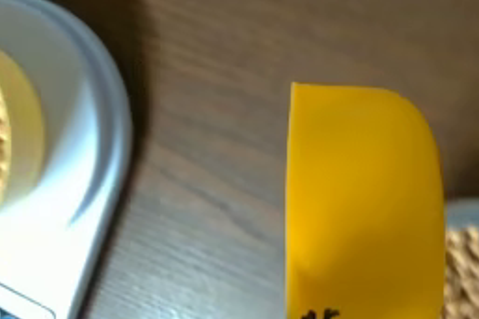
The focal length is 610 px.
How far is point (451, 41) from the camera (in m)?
0.30
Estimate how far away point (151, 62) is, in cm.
34.2
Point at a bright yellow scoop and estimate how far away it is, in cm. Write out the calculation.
Location: (364, 166)
Endpoints: (287, 228), (442, 228)
Size in pixels = 442 - 287 = 155 px
Physical size ≈ 3.1 cm
Distance = focal length · physical size / size in pixels = 610 · 3.1 / 155 = 12.2 cm
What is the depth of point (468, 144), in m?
0.31
